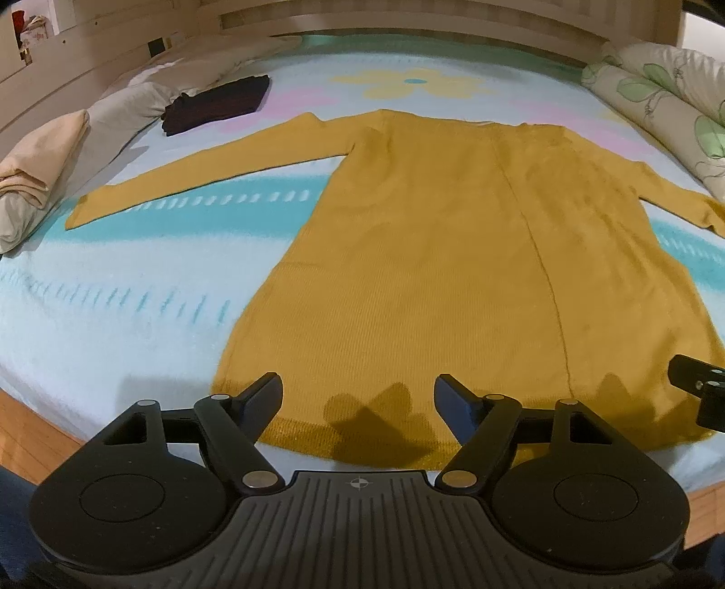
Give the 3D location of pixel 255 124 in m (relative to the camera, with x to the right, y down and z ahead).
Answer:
(-0.153, -0.268, 0.436)

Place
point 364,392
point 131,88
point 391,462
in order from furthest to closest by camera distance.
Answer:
point 131,88, point 364,392, point 391,462

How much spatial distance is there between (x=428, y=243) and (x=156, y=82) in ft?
2.468

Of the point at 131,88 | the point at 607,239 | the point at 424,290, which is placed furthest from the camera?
the point at 131,88

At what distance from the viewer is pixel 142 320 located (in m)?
0.207

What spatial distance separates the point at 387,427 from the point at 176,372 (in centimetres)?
12.8

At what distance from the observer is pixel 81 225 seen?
0.995 feet

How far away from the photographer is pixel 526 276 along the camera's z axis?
0.217m

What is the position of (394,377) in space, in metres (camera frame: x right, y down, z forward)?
(0.019, 0.039, 0.175)

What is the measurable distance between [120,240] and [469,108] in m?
0.509

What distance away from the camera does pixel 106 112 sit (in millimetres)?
408

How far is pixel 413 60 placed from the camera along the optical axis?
674mm

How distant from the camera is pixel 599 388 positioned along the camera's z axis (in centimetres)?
15.8

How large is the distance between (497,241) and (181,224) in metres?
0.275

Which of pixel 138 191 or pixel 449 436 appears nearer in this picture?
pixel 449 436

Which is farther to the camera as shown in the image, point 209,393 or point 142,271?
point 142,271

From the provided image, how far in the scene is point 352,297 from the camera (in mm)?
210

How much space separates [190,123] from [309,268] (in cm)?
45.1

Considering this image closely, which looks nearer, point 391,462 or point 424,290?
point 391,462

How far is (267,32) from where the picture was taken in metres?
0.875

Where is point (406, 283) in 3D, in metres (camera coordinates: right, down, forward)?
(0.031, -0.013, 0.216)

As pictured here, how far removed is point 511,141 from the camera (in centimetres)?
35.2

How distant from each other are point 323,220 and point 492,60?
2.822ft
